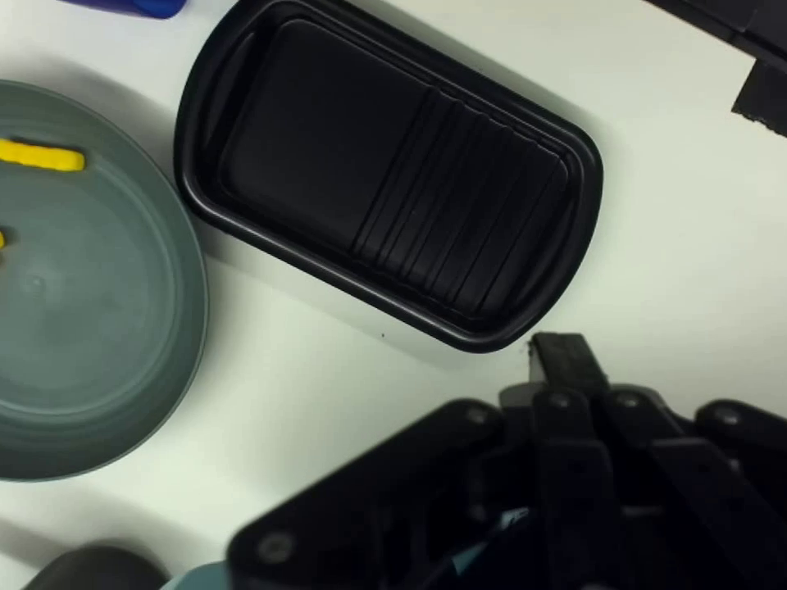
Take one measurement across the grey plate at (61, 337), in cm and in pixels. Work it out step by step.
Physical size ≈ 23.8 cm
Edge pixels: (62, 97), (62, 476)
Size in the image = 476 − 97 = 379 px
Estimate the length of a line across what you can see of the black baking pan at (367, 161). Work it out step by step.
Physical size ≈ 25.6 cm
Edge pixels: (192, 70), (578, 264)
Size in the image = √((578 − 192)² + (264 − 70)²) = 432 px
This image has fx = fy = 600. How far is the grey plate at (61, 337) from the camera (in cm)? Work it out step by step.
Depth = focal length × physical size ÷ size in the image = 600 × 23.8 ÷ 379 = 37.7 cm
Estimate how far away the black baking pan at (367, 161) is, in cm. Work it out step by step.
Depth = focal length × physical size ÷ size in the image = 600 × 25.6 ÷ 432 = 35.6 cm
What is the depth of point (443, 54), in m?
0.353
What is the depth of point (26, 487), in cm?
42.5
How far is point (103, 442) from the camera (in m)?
0.398
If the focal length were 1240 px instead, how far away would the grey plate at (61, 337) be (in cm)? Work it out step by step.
Depth = focal length × physical size ÷ size in the image = 1240 × 23.8 ÷ 379 = 77.9 cm
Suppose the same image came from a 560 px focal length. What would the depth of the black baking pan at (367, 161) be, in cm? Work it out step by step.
Depth = focal length × physical size ÷ size in the image = 560 × 25.6 ÷ 432 = 33.2 cm
